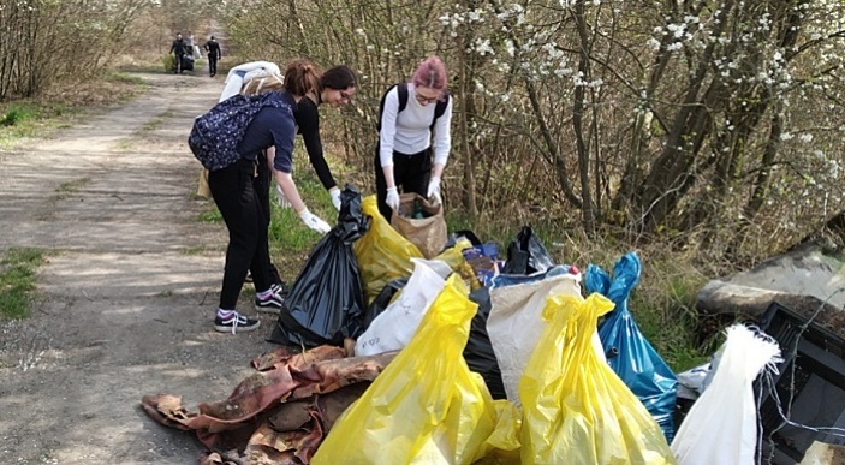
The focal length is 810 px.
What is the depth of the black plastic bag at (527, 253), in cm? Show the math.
Opposite edges: (503, 264), (553, 264)
True span ~ 24.8 cm
Apparent span = 553 - 503 = 50 px
Distance from the camera = focal length * true span / apparent span = 810 * 24.8 / 50 = 401.8 cm
